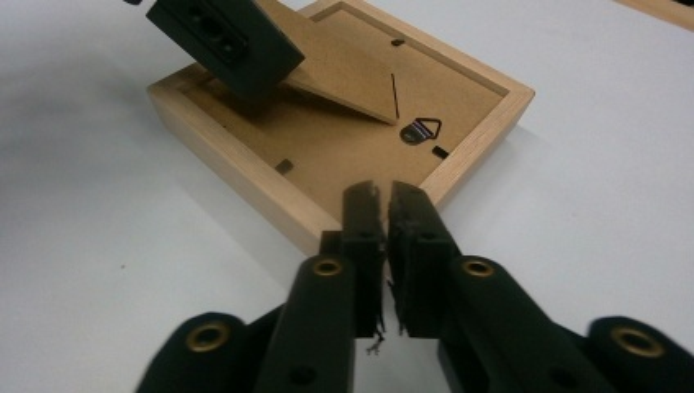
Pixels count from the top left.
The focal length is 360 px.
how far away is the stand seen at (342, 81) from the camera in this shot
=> The depth is 13.9cm.
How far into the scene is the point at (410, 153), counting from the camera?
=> Around 13.0cm.
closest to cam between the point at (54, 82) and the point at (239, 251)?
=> Pretty sure it's the point at (239, 251).
